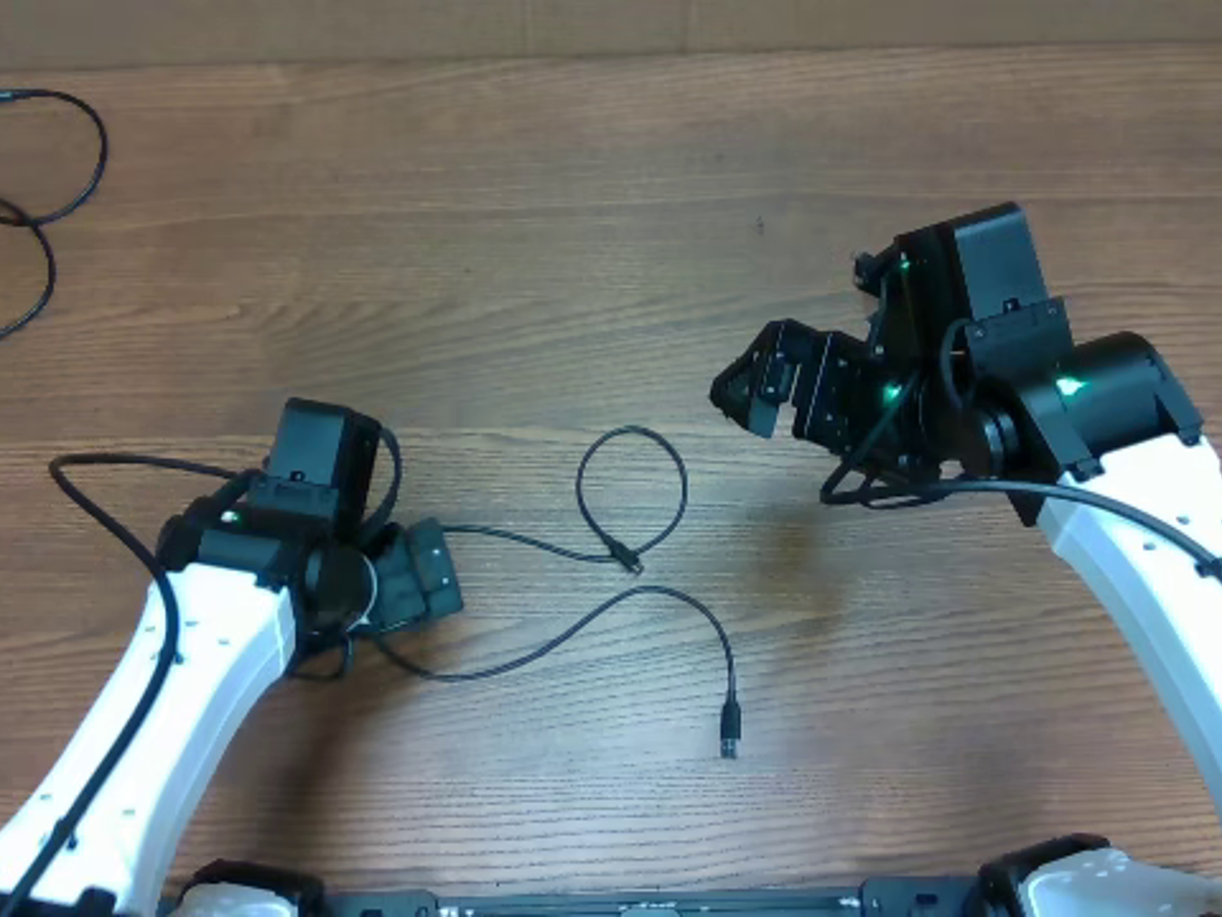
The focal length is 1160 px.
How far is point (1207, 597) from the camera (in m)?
0.448
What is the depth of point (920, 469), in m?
0.684
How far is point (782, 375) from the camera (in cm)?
66.3
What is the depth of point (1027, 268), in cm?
55.0
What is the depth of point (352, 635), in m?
0.740
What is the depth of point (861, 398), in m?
0.647
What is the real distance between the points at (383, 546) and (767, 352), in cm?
27.7
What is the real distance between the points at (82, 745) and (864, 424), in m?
0.422
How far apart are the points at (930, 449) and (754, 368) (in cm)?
12.6
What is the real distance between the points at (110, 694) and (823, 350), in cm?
40.4
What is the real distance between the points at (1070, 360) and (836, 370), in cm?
16.2
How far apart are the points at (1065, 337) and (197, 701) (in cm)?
43.1
